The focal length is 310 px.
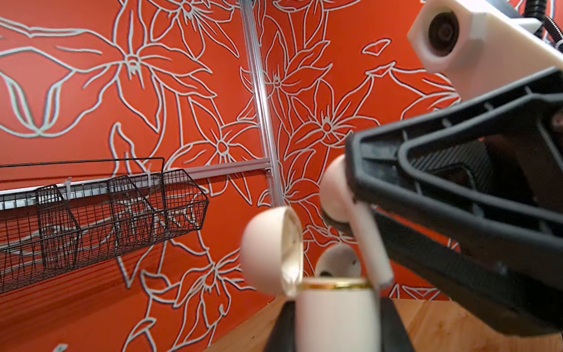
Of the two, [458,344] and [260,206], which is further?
[260,206]

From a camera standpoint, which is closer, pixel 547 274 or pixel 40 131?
pixel 547 274

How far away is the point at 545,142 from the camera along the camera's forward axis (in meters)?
0.077

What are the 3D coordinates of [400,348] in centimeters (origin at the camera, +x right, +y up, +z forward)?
(2.9, -3.9, 7.4)

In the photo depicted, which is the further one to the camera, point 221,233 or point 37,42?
point 221,233

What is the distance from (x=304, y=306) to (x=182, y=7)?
98.0 cm

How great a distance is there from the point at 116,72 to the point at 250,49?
45.5 centimetres

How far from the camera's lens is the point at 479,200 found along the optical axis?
0.067 m

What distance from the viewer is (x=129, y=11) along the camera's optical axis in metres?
0.775

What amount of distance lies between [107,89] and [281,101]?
1.614 ft

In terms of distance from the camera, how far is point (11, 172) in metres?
0.610

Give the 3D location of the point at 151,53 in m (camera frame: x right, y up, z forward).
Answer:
(-0.318, 0.292, 0.808)

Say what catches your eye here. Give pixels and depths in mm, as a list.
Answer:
- white earbud [365, 238]: 72 mm

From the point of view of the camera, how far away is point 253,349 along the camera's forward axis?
2.400 feet

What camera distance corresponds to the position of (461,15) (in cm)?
12.0

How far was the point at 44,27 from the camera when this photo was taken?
25.76 inches

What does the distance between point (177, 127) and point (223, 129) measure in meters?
0.146

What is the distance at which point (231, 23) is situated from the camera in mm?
1022
